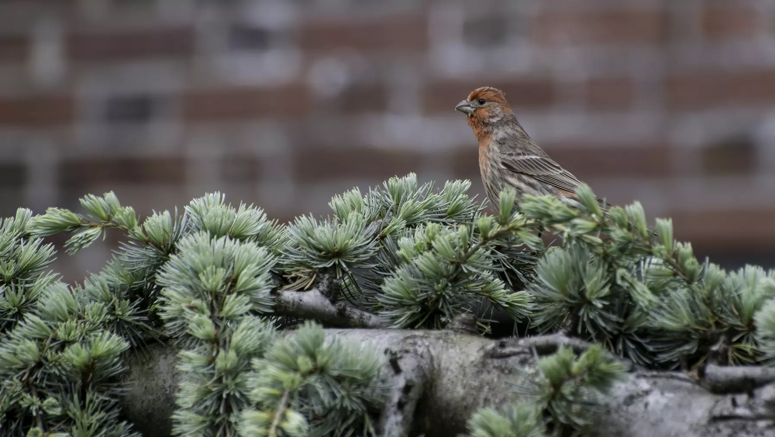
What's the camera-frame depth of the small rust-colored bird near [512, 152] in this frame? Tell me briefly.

Close to 85.4 cm.

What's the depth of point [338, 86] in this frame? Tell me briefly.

Close to 106.2 cm.

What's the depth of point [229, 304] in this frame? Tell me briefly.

Close to 46.8 cm.

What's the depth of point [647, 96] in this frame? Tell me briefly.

Close to 103.8 cm.

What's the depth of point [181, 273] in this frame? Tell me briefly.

Close to 47.8 cm.

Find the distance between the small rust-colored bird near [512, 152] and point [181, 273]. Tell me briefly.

About 41.9 cm.

